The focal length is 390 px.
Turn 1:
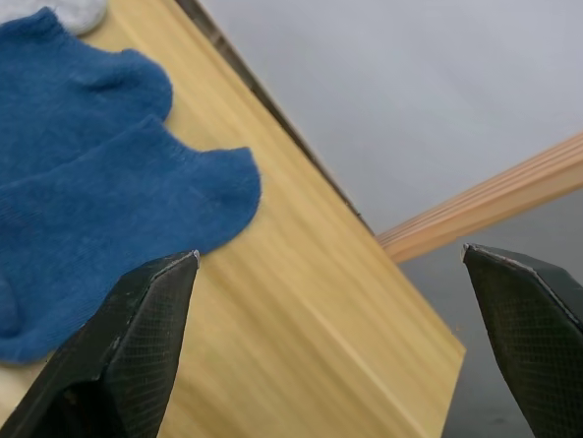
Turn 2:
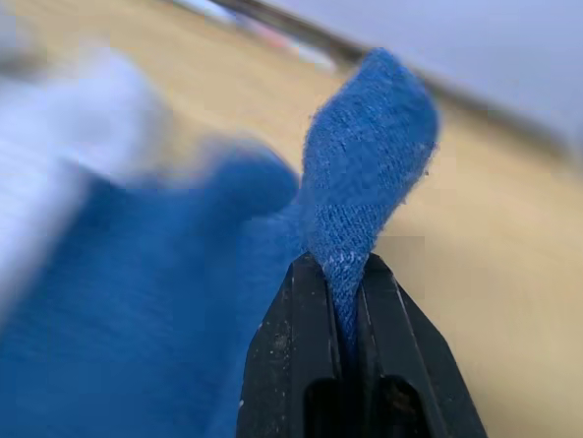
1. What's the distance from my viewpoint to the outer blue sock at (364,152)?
Approx. 8.0 cm.
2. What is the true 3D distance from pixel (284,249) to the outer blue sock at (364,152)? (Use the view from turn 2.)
Approx. 5.1 cm.
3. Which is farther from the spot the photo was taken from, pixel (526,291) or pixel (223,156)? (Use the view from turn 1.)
Pixel (223,156).
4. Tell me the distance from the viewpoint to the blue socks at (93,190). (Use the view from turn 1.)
Approx. 21.4 cm.
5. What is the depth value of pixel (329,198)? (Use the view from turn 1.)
Approx. 32.7 cm.
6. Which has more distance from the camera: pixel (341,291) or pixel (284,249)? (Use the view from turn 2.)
Pixel (284,249).
